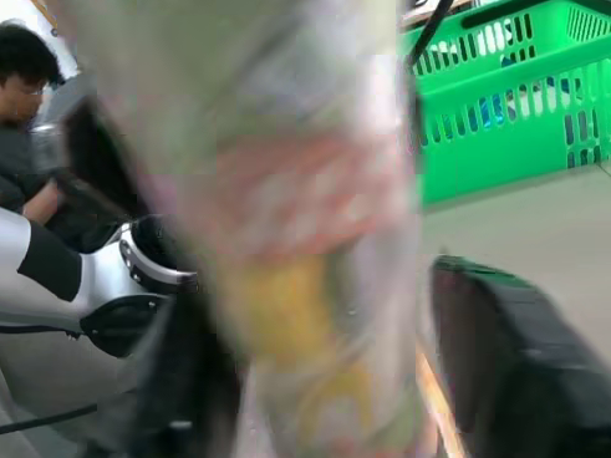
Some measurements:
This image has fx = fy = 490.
Input: From the camera, how far is the spot at x=461, y=15? Measure in centimeters. Format: JSON
Output: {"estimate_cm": 72.3}
Input: Can you tell if the spot at x=240, y=46 is closer to the camera than the spot at x=468, y=296? Format: JSON
Output: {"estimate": true}
Input: Please determine how far apart the spot at x=468, y=296 and the spot at x=461, y=15 are. Measure in centimeters. Format: JSON
Output: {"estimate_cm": 74.9}
Input: The spot at x=459, y=57 from the spot at x=229, y=161, distance? Measure in centimeters. Format: JSON
Output: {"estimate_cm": 76.6}
Input: How far away does the spot at x=459, y=57 sit from the point where this was shot? Measure in centimeters. Format: JSON
Output: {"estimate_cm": 74.7}
Input: Find the distance between the spot at x=229, y=161 and the camera. Measure in centimeters. Format: JSON
Output: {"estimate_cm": 6.6}
